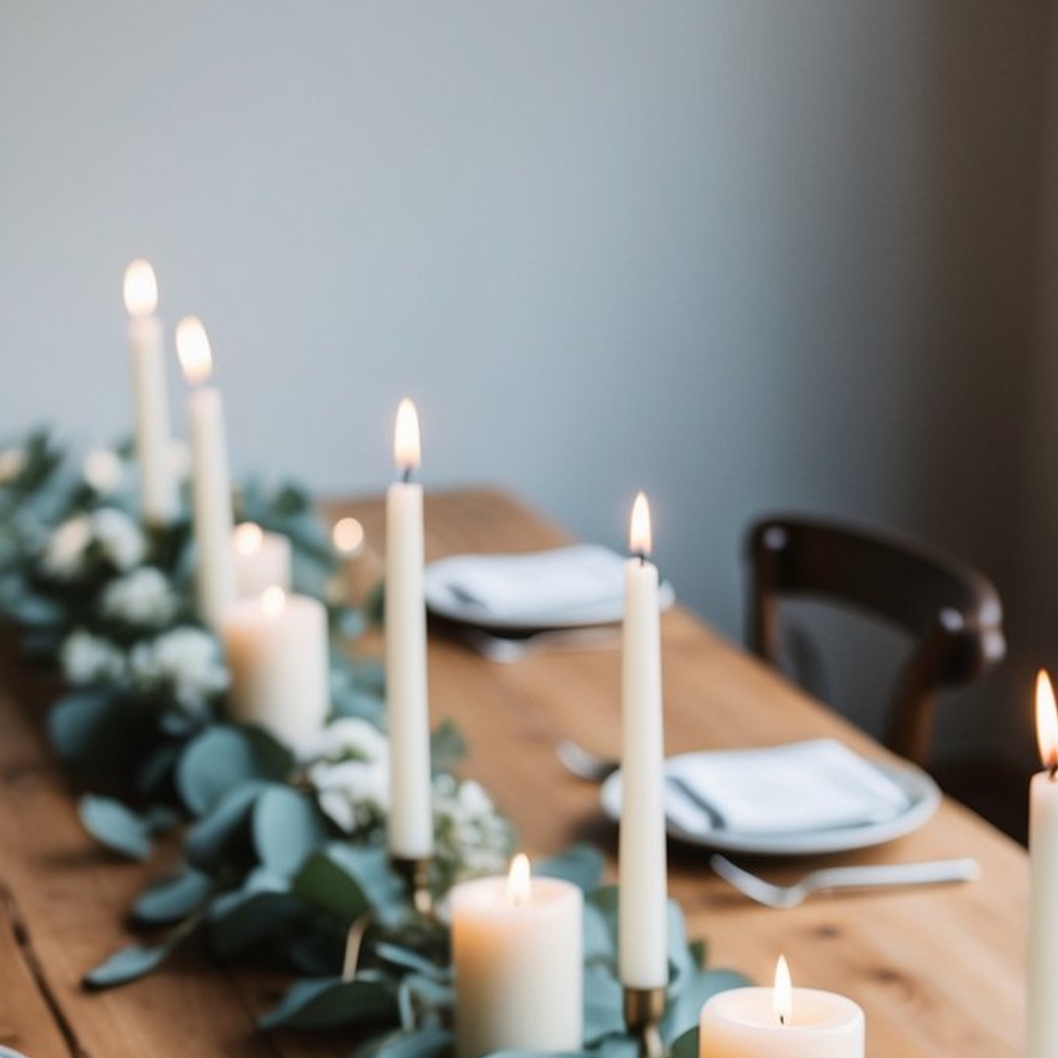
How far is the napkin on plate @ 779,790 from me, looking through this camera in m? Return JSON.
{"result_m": 2.51}
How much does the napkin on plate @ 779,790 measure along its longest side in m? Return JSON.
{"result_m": 0.18}
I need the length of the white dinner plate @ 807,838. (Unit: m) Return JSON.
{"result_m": 0.24}
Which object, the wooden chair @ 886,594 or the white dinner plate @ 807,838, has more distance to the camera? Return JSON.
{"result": "wooden chair"}
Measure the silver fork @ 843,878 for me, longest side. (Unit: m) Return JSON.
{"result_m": 0.19}
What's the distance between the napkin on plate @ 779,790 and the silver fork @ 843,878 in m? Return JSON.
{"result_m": 0.13}
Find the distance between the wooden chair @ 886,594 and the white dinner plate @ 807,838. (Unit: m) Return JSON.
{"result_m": 0.75}
